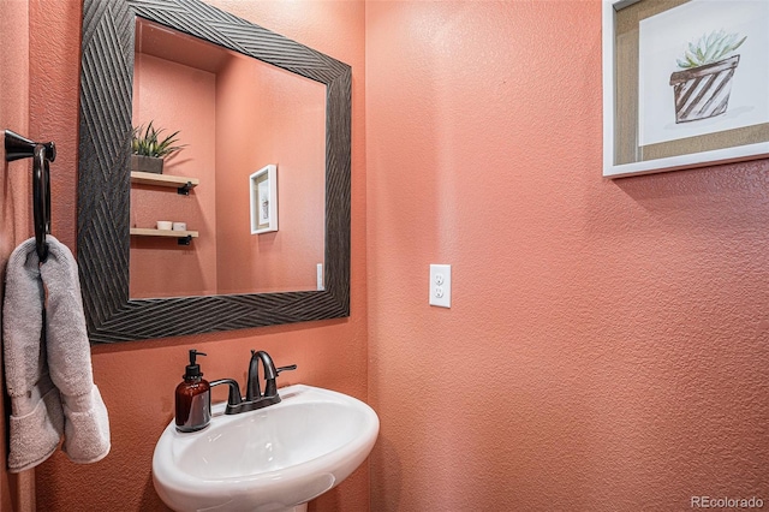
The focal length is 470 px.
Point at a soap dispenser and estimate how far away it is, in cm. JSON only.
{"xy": [194, 398], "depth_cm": 106.8}
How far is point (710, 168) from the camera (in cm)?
88.3
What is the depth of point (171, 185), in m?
1.173
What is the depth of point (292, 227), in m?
1.417
